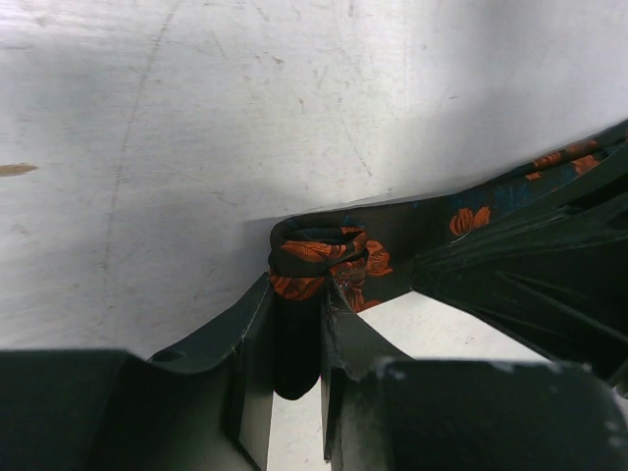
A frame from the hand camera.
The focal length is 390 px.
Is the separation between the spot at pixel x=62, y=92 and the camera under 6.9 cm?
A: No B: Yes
A
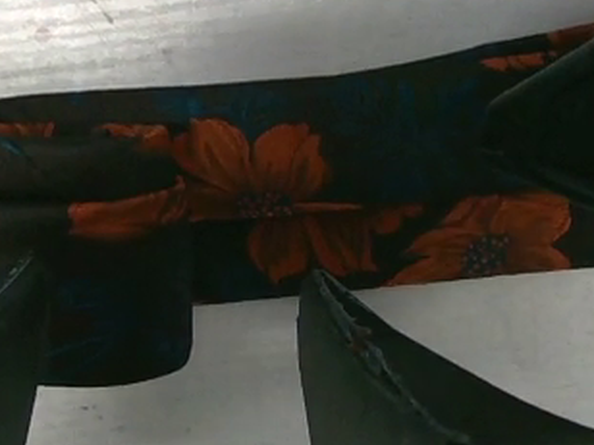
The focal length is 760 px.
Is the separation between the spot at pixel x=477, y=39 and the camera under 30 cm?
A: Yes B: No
A
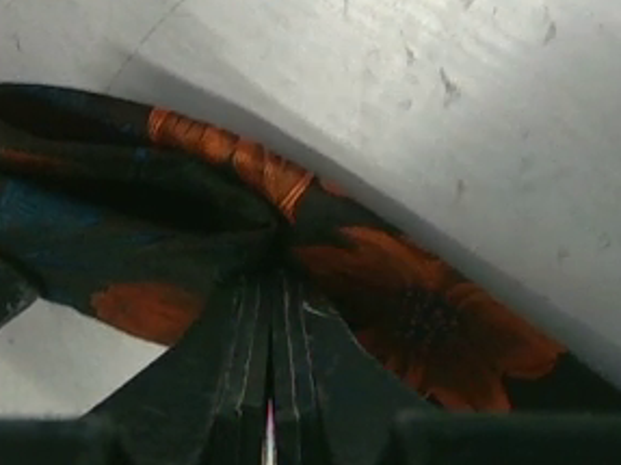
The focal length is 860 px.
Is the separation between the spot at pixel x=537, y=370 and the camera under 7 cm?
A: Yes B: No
B
